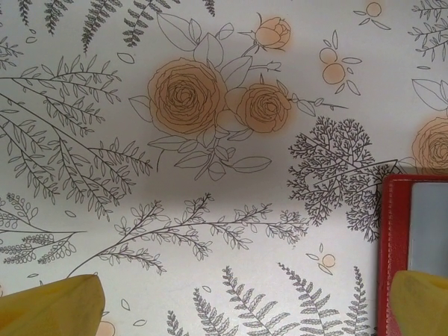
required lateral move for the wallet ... Right.
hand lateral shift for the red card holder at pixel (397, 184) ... Right: 0.081 meters.
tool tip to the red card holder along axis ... 0.067 meters.
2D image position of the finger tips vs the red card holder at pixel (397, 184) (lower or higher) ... Lower.
